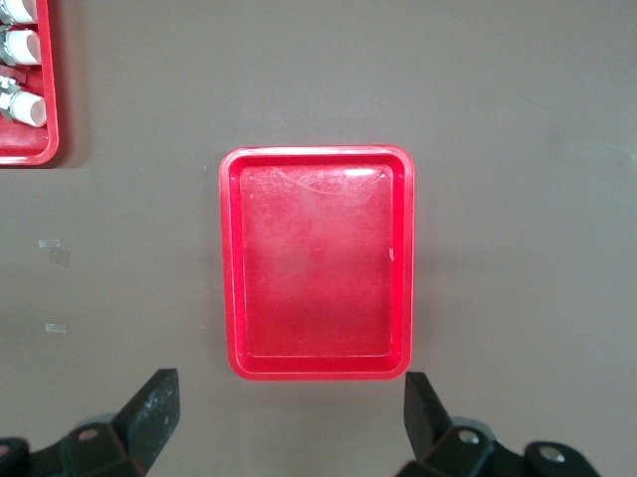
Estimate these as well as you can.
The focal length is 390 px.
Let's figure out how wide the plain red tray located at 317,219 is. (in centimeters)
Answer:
26.6 cm
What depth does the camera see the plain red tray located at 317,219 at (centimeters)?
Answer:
55.9 cm
